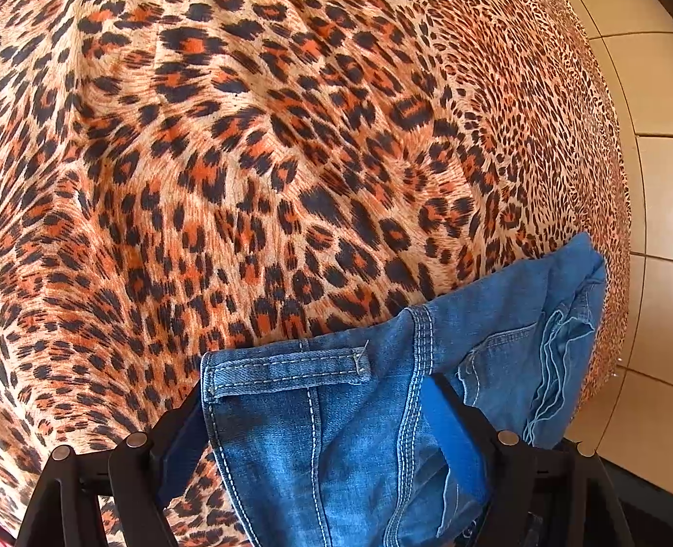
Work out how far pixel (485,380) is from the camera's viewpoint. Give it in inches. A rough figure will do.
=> 7in
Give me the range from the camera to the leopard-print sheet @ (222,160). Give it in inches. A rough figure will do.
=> 5in
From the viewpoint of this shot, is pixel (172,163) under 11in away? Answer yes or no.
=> yes
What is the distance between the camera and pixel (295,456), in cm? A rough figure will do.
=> 12cm
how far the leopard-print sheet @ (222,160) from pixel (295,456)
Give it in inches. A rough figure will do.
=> 6in
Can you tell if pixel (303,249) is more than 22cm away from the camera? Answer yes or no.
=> no
